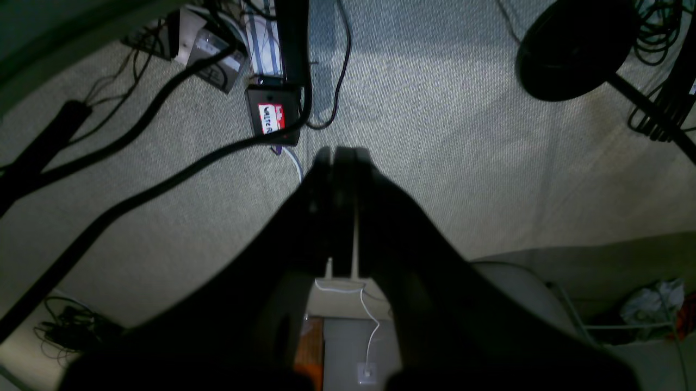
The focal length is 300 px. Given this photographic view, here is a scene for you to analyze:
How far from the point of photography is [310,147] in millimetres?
697

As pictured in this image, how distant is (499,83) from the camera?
1.950 feet

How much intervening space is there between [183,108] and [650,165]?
1116 millimetres

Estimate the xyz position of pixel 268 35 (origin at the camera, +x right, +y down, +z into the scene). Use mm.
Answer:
(-128, -260, 480)

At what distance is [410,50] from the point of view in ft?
1.818

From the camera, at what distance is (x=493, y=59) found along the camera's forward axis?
0.564m

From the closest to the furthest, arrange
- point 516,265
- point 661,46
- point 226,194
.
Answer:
point 661,46
point 226,194
point 516,265

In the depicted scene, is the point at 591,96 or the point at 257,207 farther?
the point at 257,207

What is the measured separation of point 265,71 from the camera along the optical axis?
1.703 feet

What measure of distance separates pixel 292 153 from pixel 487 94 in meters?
0.445

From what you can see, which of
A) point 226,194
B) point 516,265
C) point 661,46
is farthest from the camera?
point 516,265

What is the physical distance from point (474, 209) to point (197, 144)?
73.4cm

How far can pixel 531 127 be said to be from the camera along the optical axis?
659 millimetres

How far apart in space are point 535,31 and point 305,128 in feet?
1.543

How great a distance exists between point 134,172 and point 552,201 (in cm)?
110.4

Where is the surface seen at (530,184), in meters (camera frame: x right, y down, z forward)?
(0.471, -0.030, 0.767)

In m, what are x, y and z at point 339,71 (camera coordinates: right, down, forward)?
(-0.017, -0.243, 0.583)

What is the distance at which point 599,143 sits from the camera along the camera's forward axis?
68.8 centimetres

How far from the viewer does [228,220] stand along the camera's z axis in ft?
2.840

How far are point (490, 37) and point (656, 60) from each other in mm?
331

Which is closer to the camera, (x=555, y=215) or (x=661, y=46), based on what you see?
(x=661, y=46)

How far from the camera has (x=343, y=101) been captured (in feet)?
2.038

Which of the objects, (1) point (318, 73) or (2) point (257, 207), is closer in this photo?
(1) point (318, 73)
